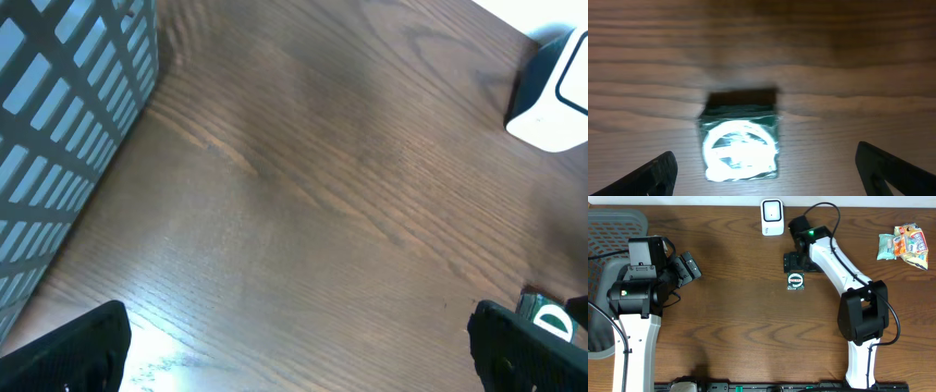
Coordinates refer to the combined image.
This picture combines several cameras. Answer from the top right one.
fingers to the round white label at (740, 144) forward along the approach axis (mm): 38
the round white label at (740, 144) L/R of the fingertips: left
